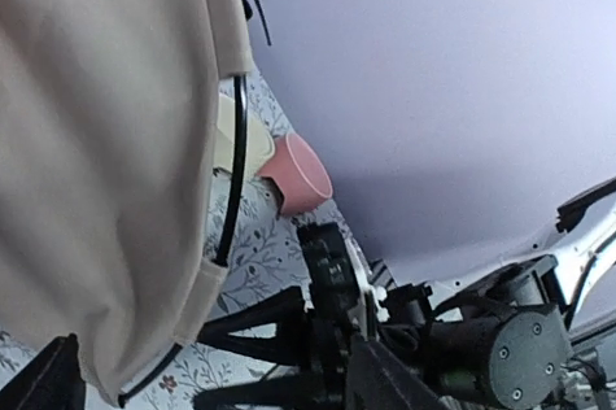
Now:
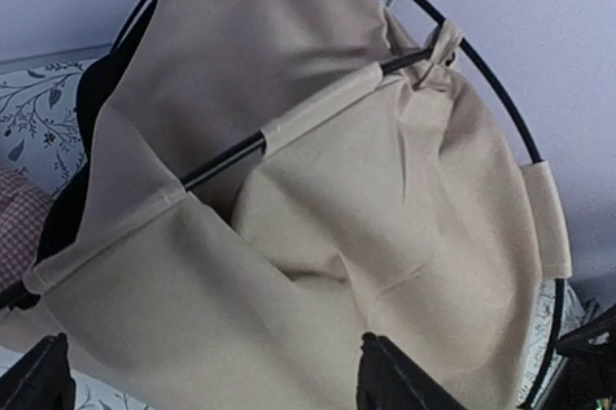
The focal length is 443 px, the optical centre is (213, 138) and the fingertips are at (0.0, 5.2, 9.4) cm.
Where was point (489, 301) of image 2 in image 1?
[152, 92]
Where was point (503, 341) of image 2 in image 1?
[182, 161]
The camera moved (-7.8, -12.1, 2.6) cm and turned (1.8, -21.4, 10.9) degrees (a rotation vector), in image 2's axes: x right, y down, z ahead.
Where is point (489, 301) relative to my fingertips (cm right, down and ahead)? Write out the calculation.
Match in image 1: (152, 92)
Lens distortion: too large to triangulate
Estimated depth ≈ 21.0 cm
Right of the camera ≈ 15.9 cm
Down from the camera ≈ 9.4 cm
Offset = (right, down, depth) − fingertips = (15.9, 9.4, 21.0) − (0.0, 5.2, 9.4) = (15.9, 4.2, 11.6) cm
Between the fingers? no
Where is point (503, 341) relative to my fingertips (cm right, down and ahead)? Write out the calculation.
Match in image 1: (182, 161)
Lens distortion: too large to triangulate
Estimated depth ≈ 21.4 cm
Right of the camera ≈ 18.0 cm
Down from the camera ≈ 12.6 cm
Offset = (right, down, depth) − fingertips = (18.0, 12.6, 21.4) − (0.0, 5.2, 9.4) = (18.0, 7.4, 12.0) cm
Between the fingers? no
